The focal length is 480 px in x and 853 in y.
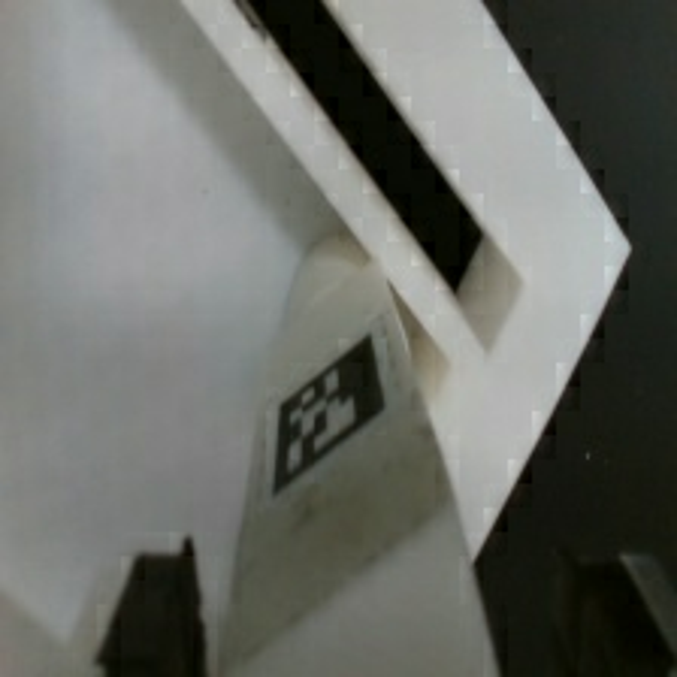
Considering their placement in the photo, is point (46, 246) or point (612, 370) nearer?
point (46, 246)

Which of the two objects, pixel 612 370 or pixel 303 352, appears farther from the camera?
pixel 612 370

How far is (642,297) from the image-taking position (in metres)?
0.155

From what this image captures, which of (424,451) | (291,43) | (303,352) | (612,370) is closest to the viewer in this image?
(424,451)

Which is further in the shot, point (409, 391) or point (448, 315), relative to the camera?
point (448, 315)

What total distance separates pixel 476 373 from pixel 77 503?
123 mm

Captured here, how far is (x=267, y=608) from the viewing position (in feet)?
0.204

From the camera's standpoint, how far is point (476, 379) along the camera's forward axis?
0.125 m

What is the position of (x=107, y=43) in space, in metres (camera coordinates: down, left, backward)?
(-0.043, 0.062, -0.126)

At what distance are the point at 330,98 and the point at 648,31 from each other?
93mm

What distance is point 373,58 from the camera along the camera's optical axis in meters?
0.108

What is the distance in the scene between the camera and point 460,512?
133 millimetres

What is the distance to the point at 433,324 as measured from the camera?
121mm

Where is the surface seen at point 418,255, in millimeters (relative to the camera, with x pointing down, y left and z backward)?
(-11, -19, -120)

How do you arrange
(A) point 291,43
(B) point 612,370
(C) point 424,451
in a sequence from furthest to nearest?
(B) point 612,370 > (A) point 291,43 > (C) point 424,451

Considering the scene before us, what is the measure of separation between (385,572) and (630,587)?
4.5cm

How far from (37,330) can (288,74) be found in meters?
0.088

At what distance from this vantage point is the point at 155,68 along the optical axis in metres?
0.128

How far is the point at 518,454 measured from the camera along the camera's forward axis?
0.427 feet

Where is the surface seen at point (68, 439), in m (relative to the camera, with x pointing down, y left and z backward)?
(0.018, 0.084, -0.146)

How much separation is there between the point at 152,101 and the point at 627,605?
0.125 meters

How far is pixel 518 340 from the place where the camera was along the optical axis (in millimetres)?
124

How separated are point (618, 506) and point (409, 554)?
0.477ft
